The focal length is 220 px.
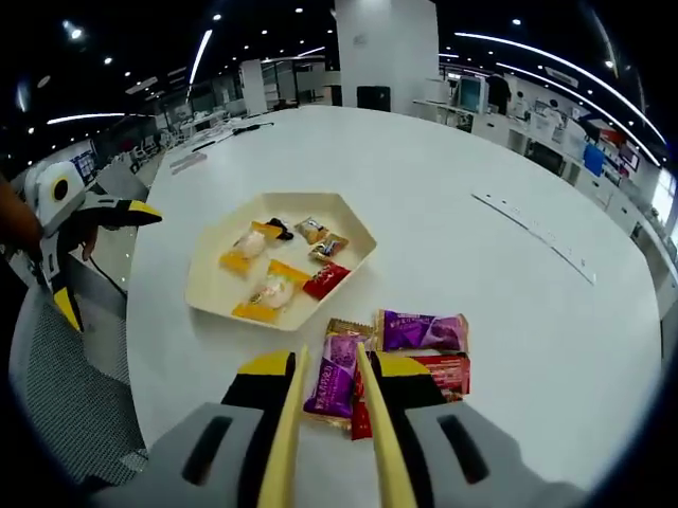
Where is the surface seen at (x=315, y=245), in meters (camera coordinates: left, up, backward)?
(0.024, 0.012, -0.257)

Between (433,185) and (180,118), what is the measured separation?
21.911ft

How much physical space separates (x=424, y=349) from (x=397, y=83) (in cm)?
293.8

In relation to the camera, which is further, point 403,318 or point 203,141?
point 203,141

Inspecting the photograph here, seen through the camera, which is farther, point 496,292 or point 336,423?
point 496,292

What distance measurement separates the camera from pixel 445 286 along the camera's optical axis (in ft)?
0.685

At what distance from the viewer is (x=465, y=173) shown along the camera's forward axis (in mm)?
412

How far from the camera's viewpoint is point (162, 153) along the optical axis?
448.4 cm

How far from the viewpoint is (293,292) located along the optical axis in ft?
0.655

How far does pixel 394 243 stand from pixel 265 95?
677.0cm

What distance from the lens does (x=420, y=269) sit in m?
0.228

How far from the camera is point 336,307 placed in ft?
0.663

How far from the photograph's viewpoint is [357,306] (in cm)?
20.2

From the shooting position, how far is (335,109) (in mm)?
1172

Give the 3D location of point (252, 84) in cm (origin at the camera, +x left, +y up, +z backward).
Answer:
(227.7, 471.4, -445.3)

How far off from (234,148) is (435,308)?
780 mm

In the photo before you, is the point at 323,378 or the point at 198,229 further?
the point at 198,229

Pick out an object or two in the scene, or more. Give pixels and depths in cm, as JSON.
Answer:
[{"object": "white desk", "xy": [477, 142], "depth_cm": 63.4}, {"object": "purple pack", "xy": [333, 386], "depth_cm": 13.5}, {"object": "tray", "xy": [213, 277], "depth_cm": 22.3}]
